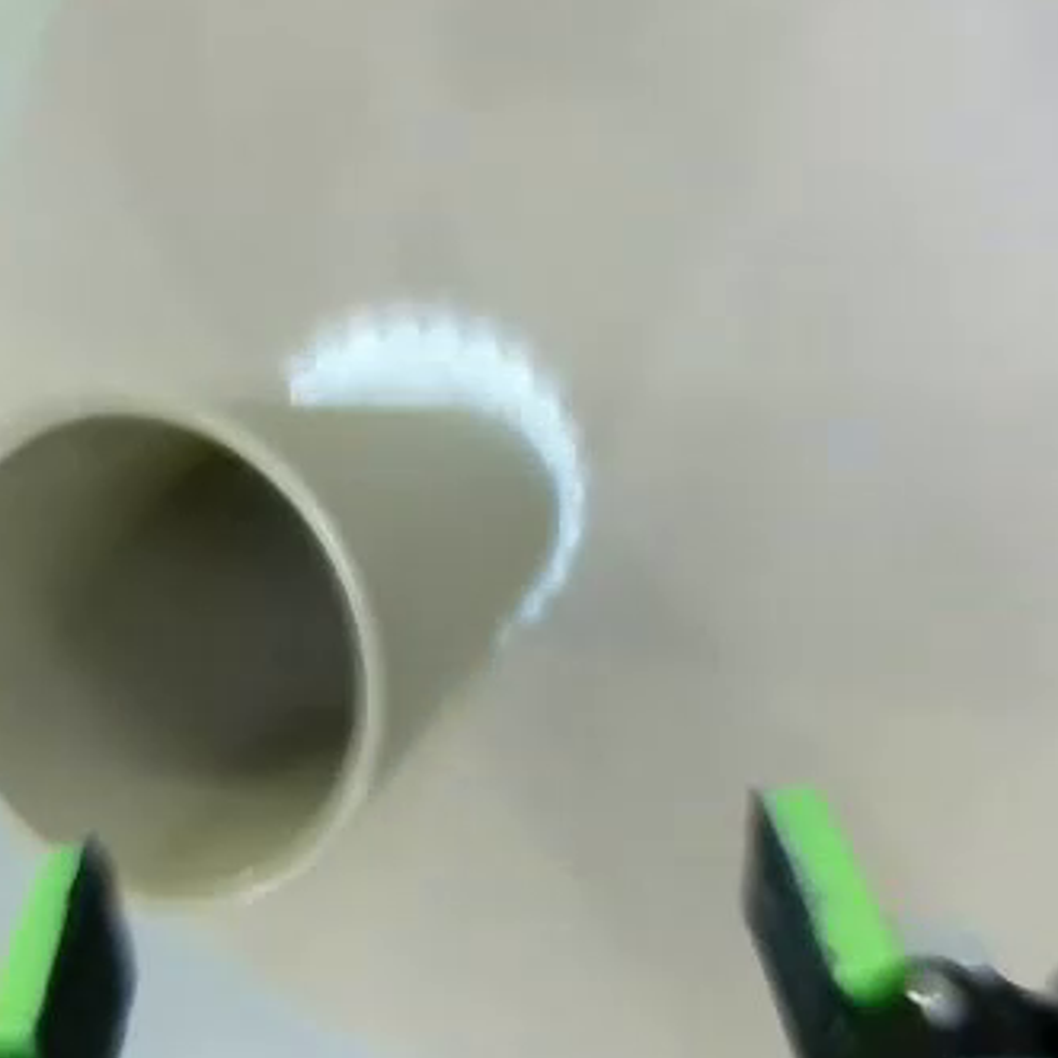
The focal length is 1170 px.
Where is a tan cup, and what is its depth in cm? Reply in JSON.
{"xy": [209, 612], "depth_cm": 26.1}
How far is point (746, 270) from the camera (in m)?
0.287
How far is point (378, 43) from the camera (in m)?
0.319
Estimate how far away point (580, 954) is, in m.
0.320
